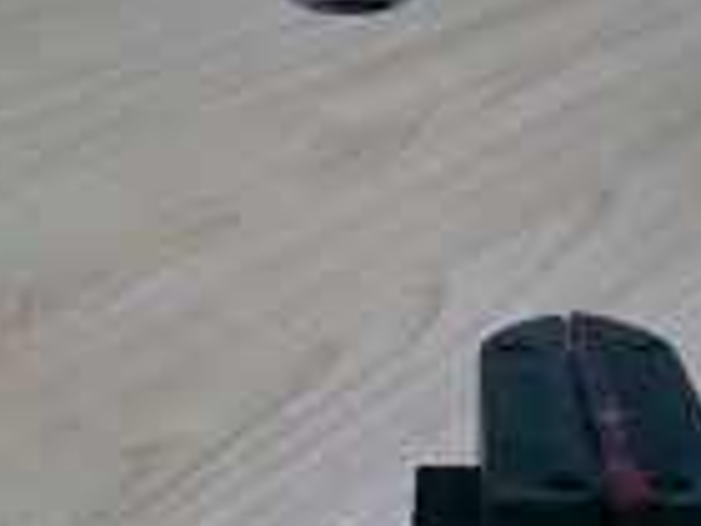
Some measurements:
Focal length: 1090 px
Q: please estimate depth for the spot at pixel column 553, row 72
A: 14.0 inches
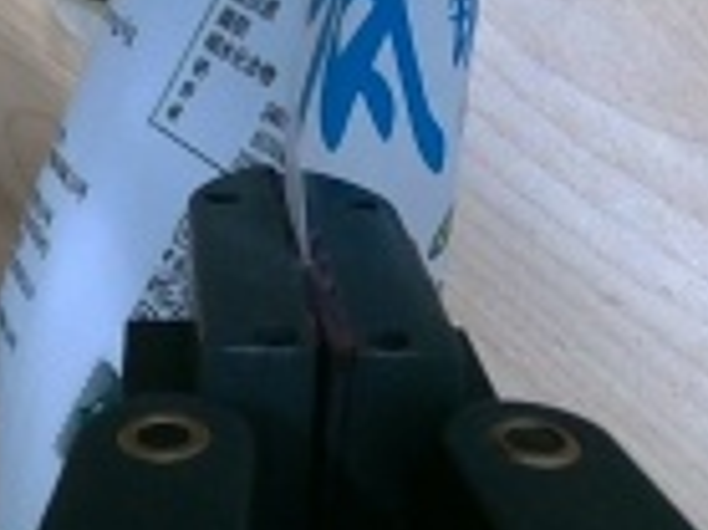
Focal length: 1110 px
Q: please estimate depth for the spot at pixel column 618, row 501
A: 2.8 inches
